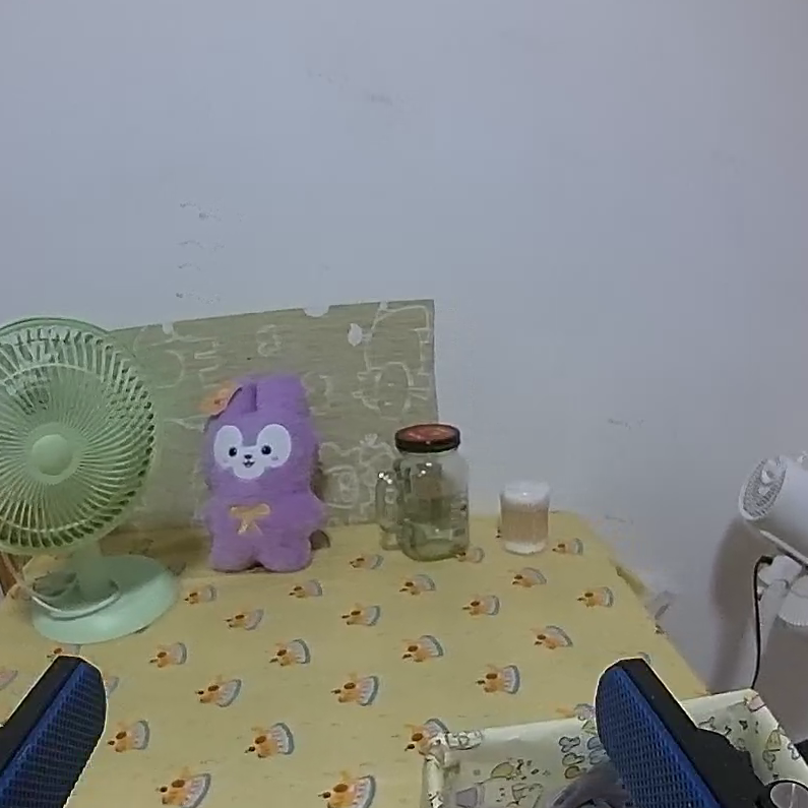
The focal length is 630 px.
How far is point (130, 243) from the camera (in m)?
0.683
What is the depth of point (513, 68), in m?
0.613
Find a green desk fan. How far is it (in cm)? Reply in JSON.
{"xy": [40, 446], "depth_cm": 47.1}
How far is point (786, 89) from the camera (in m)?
0.592
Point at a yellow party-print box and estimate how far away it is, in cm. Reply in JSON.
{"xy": [519, 767], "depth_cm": 30.4}
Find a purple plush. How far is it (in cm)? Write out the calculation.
Position in the image: (260, 446)
Edge pixels: (250, 377), (270, 570)
Apparent size = sqrt((270 - 250)**2 + (570 - 377)**2) = 194 px
True size ~ 22.6 cm
Depth = focal length * true size / apparent size = 630 * 22.6 / 194 = 73.4 cm
